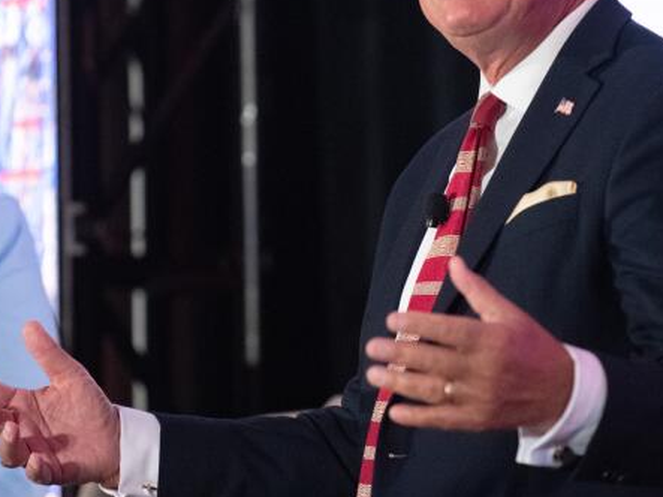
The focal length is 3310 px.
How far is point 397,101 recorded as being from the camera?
26.2 ft

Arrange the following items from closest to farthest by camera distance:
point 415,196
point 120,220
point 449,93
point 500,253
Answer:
1. point 500,253
2. point 415,196
3. point 449,93
4. point 120,220

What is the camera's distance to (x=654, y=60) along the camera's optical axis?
328 centimetres

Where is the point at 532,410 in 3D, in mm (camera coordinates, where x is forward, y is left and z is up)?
(2609, -158, -128)

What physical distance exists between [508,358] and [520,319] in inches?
1.8

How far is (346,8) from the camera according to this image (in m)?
8.17

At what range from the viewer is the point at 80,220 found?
26.9 feet

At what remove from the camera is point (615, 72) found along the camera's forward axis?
11.0 ft

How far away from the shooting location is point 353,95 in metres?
8.18

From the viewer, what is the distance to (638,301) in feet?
9.67

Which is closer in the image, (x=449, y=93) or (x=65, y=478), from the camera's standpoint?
(x=65, y=478)

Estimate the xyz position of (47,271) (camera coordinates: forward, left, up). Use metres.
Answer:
(9.48, 0.81, -0.07)

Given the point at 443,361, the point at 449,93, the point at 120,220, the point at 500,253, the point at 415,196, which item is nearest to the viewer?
the point at 443,361

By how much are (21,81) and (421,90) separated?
210 cm

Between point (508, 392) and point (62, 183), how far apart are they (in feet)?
18.8

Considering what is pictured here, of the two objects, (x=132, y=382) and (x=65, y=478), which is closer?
(x=65, y=478)

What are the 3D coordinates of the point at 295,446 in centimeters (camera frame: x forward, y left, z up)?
(377, 4, -23)

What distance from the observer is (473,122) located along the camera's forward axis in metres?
3.68

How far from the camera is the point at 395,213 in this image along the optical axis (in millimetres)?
4043

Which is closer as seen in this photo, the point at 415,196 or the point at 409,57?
the point at 415,196

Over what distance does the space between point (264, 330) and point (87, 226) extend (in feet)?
1.67

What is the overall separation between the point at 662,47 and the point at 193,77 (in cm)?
511

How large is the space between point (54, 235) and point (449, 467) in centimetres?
633
